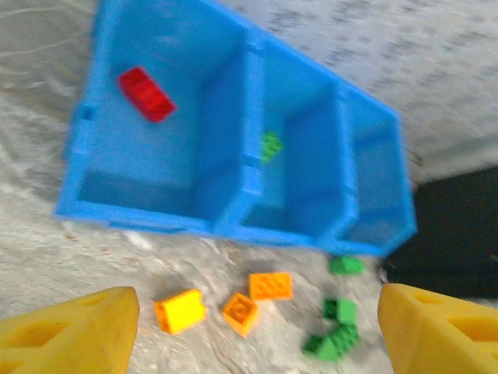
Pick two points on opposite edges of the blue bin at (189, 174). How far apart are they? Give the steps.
True size ~ 24.2 cm
Edges: (233, 238), (257, 27)
Size in the image = sqrt((257 - 233)**2 + (238 - 27)**2) = 212 px
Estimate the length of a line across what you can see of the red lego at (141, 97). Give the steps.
True size ~ 3.5 cm
Edges: (134, 105), (156, 84)
Size in the image = sqrt((156 - 134)**2 + (105 - 84)**2) = 30 px
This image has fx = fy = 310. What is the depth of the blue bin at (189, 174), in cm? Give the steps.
Depth = focal length * true size / size in the image = 310 * 24.2 / 212 = 35.4 cm
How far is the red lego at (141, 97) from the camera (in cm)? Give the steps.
Depth = focal length * true size / size in the image = 310 * 3.5 / 30 = 36.2 cm
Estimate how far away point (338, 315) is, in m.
0.44
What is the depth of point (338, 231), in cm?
39.1
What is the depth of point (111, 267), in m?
0.31
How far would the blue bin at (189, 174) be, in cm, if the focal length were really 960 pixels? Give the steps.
Depth = focal length * true size / size in the image = 960 * 24.2 / 212 = 109.6 cm
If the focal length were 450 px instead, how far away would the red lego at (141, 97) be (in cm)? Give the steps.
Depth = focal length * true size / size in the image = 450 * 3.5 / 30 = 52.5 cm
